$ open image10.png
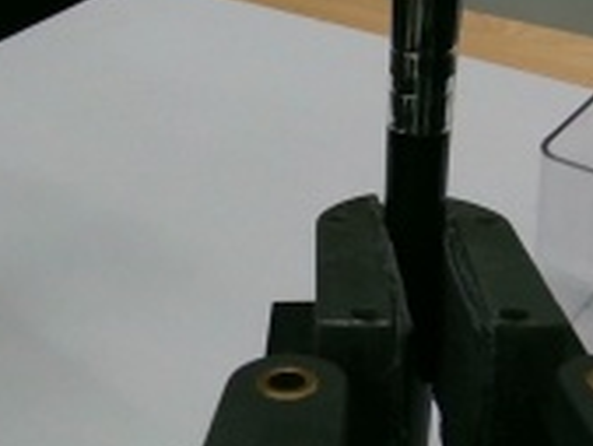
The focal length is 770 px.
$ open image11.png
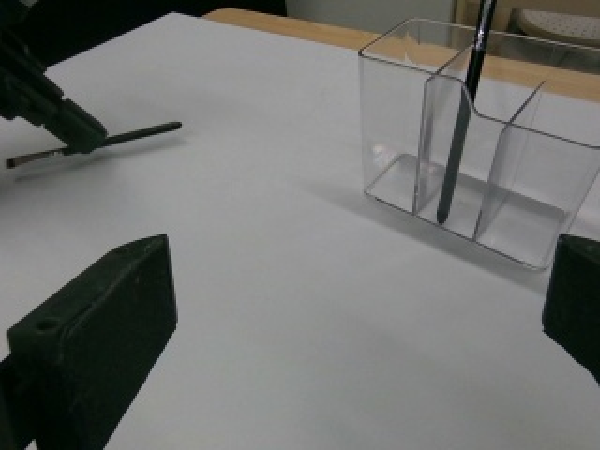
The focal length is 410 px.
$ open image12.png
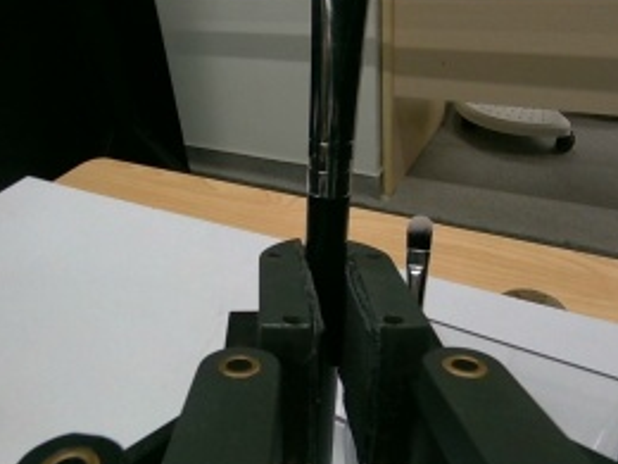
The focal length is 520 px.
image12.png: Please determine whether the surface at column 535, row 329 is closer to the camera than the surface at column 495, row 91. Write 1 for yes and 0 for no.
1

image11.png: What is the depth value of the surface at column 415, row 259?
24.1 cm

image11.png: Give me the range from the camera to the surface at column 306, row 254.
25.5 cm

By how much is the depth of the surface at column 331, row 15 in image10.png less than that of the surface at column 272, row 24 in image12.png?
90.2 cm

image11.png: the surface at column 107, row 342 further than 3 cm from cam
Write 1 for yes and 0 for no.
1

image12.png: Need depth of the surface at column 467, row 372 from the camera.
6.8 cm

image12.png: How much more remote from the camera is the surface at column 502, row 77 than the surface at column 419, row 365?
125.9 cm

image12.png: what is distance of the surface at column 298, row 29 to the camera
145.8 cm

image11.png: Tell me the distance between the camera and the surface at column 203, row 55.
49.9 cm

